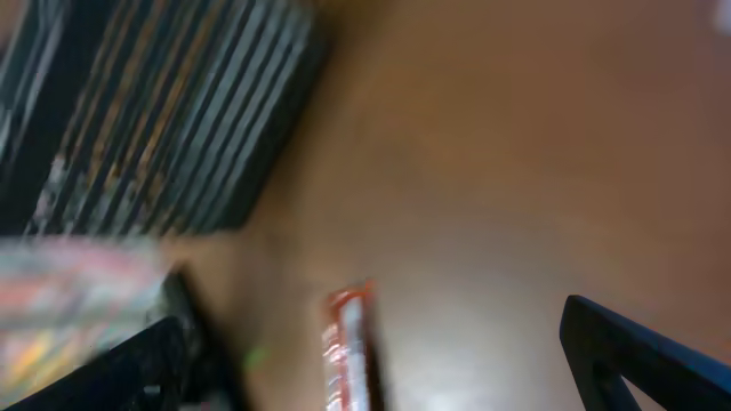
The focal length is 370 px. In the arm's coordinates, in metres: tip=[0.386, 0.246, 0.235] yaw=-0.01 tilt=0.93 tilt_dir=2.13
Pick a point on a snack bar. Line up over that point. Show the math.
Snack bar: pixel (348, 347)
Spot straight below the gripper: (548, 331)
Offset right in the picture ≈ -0.196 m
Offset up in the picture ≈ -0.020 m
Picture right, in the arm's axes = (cos(yaw), sin(yaw)) = (cos(-0.01), sin(-0.01)) = (1.000, -0.010)
Picture up, in the arm's axes = (-sin(yaw), cos(yaw)) = (0.010, 1.000)
Move = offset right · picture right + offset up · picture up = -0.196 · (1.000, -0.010) + (-0.020) · (0.010, 1.000) = (-0.196, -0.018) m
New position = tip + move = (0.386, 0.246) + (-0.196, -0.018) = (0.190, 0.228) m
Distance to move = √((-0.196)² + (-0.018)²) = 0.197 m
Lined up to begin with (within 0.02 m)? 0.197 ≥ 0.02, so no
